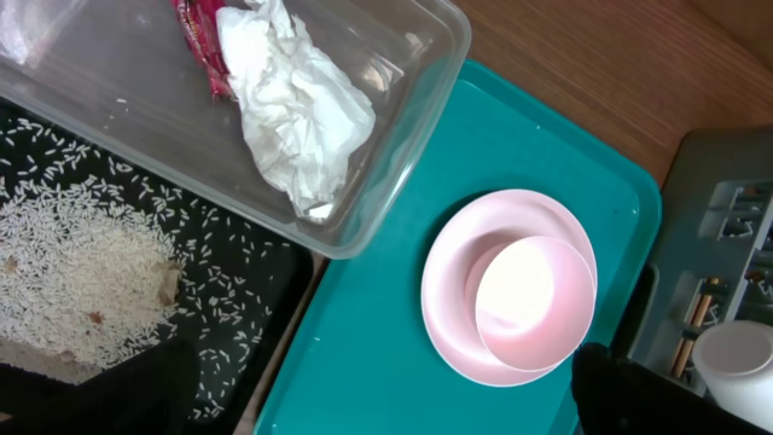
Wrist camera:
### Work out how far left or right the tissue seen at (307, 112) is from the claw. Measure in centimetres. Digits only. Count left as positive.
6

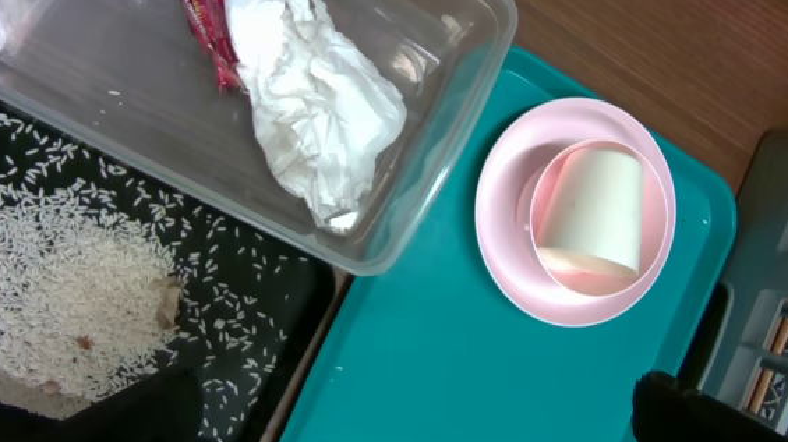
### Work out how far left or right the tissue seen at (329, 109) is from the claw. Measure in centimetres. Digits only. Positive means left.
6

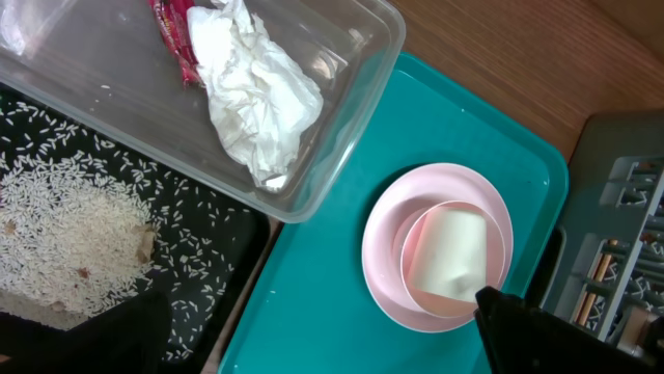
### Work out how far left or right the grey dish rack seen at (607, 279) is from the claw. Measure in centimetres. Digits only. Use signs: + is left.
-29

